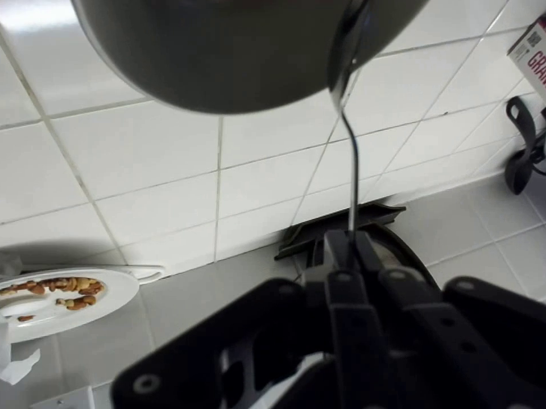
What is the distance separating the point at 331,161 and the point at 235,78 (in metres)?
0.257

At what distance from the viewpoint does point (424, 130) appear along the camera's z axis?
17.97 inches

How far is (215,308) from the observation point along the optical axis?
0.578 meters

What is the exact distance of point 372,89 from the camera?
13.77 inches

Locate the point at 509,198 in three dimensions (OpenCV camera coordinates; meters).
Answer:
(0.403, -0.010, 0.714)

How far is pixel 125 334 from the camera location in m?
0.547

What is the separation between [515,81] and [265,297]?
42.9cm

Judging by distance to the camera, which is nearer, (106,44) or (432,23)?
(106,44)

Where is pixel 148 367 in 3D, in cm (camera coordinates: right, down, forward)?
(-2.7, 3.5, 9.0)

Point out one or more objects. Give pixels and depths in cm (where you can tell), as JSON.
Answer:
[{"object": "bowl", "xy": [224, 108], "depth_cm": 20.0}, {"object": "spoon", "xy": [354, 165]}]

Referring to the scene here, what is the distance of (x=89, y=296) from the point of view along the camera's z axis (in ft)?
1.591

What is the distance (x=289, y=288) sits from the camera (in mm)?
119

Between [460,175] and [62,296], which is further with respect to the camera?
[460,175]

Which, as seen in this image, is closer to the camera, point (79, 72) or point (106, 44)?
point (106, 44)

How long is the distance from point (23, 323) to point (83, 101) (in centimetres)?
35.1

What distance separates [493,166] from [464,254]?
151 mm

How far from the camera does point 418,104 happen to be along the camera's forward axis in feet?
1.308

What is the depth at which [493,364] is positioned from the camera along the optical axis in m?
0.083
